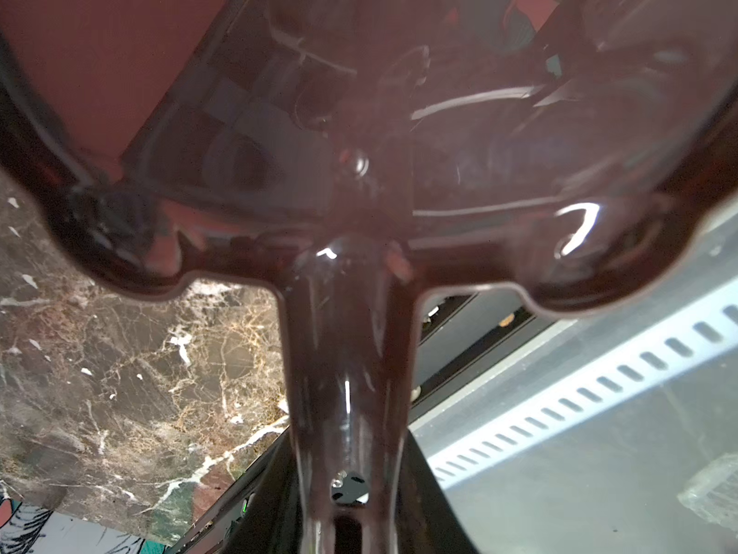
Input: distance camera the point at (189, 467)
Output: The point at (189, 467) sits 26.2 cm from the camera.
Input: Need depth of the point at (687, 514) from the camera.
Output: From the viewpoint of this photo, the point at (687, 514) is 24.3 cm away.
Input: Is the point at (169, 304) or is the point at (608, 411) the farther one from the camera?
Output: Of the point at (169, 304) and the point at (608, 411), the one farther from the camera is the point at (608, 411).
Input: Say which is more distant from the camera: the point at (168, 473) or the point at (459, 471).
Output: Given the point at (168, 473) and the point at (459, 471), the farther one from the lens is the point at (168, 473).
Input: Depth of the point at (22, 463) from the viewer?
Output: The distance from the camera to the point at (22, 463) is 28.2 cm.
